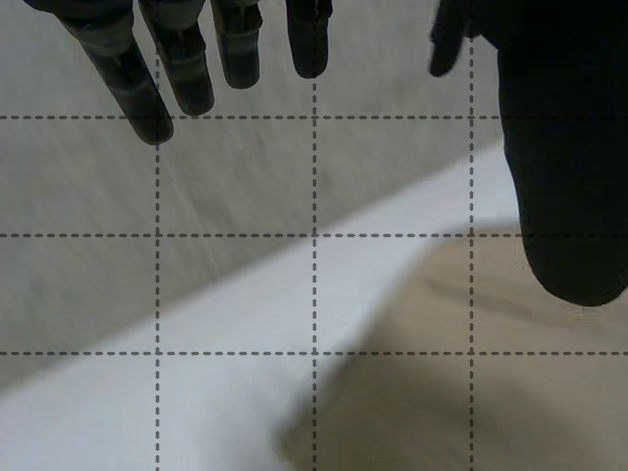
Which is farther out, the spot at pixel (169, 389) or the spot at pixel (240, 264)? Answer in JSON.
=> {"answer": "spot at pixel (240, 264)"}
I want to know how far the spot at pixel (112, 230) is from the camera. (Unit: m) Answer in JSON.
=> {"answer_m": 0.567}
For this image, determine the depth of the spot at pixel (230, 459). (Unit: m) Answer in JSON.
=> {"answer_m": 0.304}
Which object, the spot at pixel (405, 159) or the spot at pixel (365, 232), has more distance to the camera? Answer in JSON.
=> {"answer": "spot at pixel (405, 159)"}
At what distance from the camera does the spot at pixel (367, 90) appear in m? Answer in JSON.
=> {"answer_m": 0.699}
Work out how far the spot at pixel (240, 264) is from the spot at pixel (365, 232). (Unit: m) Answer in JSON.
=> {"answer_m": 0.193}
